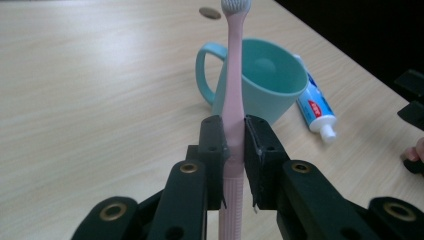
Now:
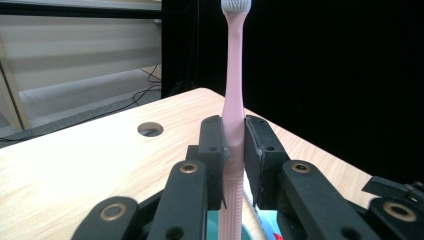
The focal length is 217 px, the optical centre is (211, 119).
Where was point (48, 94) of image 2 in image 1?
out of view
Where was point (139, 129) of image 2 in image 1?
[200, 11]
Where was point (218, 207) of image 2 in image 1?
on the gripper
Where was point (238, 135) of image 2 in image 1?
moved
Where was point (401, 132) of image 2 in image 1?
out of view
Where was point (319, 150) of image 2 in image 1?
[360, 67]
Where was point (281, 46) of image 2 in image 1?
out of view
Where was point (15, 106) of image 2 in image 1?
out of view
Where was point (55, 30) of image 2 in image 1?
out of view
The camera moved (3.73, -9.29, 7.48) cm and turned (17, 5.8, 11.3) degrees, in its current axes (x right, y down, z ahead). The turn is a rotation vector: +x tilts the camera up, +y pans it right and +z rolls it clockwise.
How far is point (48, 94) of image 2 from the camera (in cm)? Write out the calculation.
Same point in image 1: out of view, so can't triangulate
Depth: about 154.8 cm
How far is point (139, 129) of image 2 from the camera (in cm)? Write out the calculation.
Same point in image 1: (200, 11)
Lens distortion: small
Corrected for the turn = (200, 11) rotated by (-17, -5.8, -11.3) degrees = (166, 87)
Parallax in y = 87 - 129 = -42 px
Pixels from centre = 87 - 119 = -32 px
Depth = (focal length * move down - pixels from centre * move ahead) / parallax = (217 * (-9.29) - (-32) * 7.48) / (-42) = (-2015.93 - (-239.36)) / (-42) = -1776.57 / (-42) = 42.3 cm
